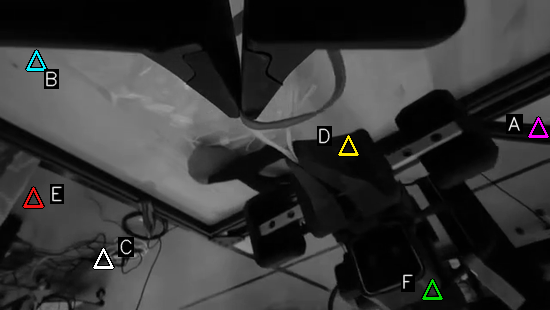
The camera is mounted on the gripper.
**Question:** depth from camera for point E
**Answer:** 1.495 metres

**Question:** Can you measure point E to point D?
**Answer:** 1.880 metres

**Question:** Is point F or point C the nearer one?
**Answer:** Point F

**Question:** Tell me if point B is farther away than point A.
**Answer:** No

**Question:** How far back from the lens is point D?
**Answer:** 0.204 metres

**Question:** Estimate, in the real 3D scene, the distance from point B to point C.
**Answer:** 2.115 metres

